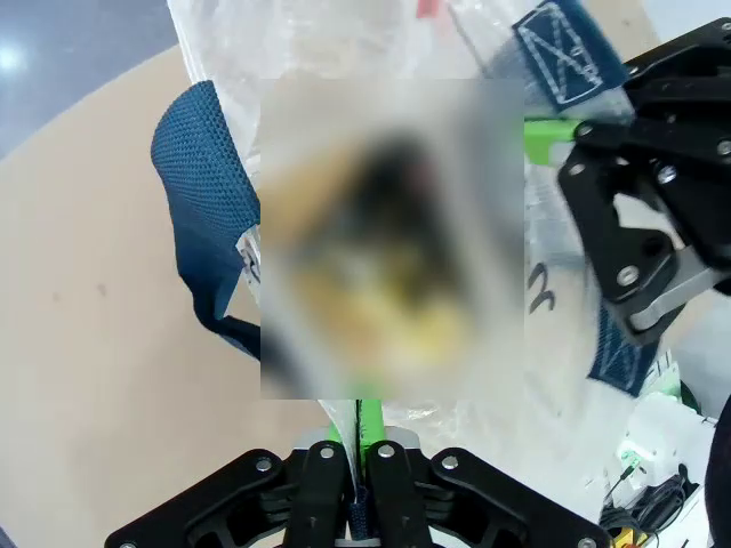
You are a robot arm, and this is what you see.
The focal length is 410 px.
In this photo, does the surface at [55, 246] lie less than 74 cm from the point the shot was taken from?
yes
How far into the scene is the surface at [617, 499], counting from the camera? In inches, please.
about 26.0 in
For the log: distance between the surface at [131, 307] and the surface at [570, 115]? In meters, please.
about 0.385 m
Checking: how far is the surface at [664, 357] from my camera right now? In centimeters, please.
about 63.6 cm
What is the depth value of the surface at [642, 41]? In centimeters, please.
about 43.4 cm
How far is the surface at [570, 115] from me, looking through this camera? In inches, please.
about 4.8 in
